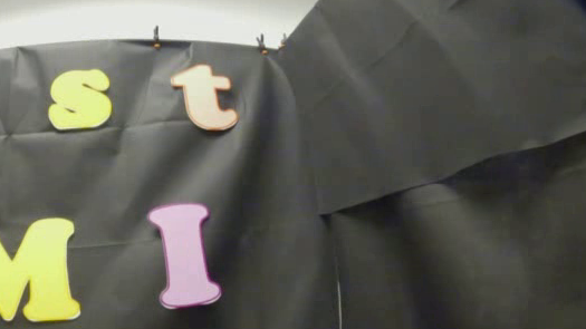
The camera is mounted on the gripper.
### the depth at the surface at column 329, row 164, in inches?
43.9 in.

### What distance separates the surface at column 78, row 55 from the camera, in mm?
I'd estimate 1025 mm.

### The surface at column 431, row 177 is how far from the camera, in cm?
The depth is 76.5 cm.

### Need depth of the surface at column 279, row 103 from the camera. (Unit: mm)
That's 1276 mm.

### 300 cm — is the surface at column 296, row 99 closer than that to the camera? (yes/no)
yes

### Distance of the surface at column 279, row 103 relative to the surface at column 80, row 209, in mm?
786 mm

